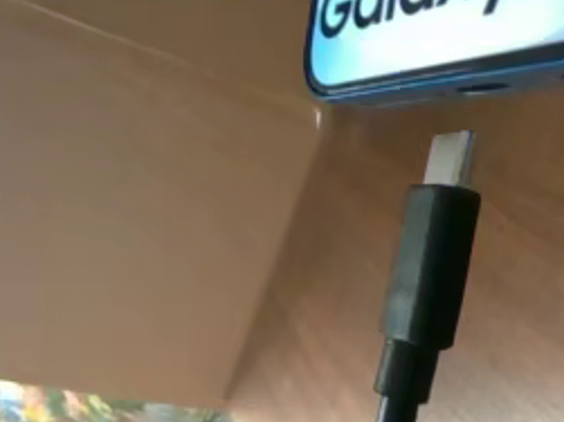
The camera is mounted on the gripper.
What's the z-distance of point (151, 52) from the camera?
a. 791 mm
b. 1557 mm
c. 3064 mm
a
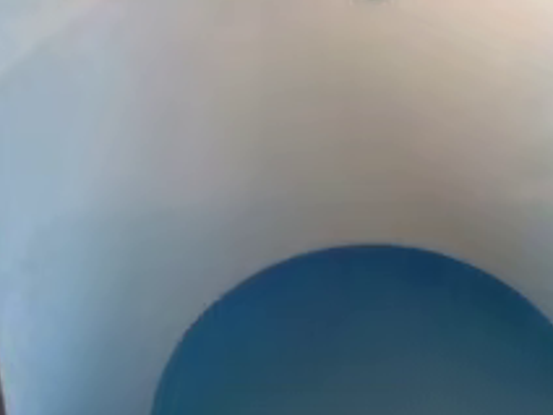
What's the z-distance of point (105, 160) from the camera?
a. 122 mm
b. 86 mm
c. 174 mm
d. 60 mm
b
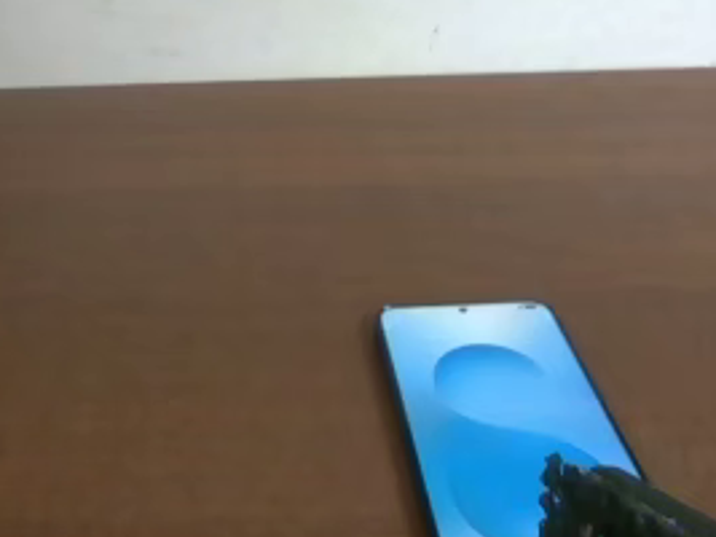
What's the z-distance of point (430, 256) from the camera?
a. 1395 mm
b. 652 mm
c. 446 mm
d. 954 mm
c
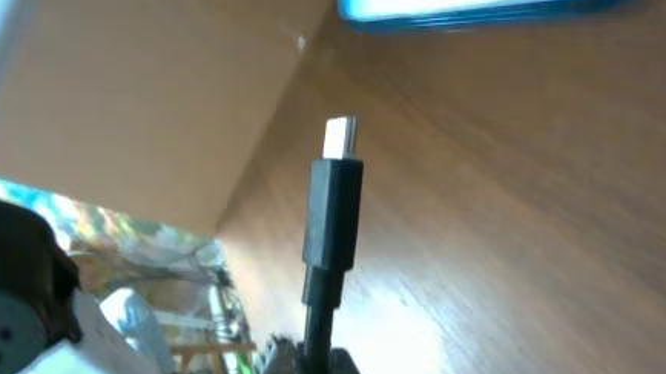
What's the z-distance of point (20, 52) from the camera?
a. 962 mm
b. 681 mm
b
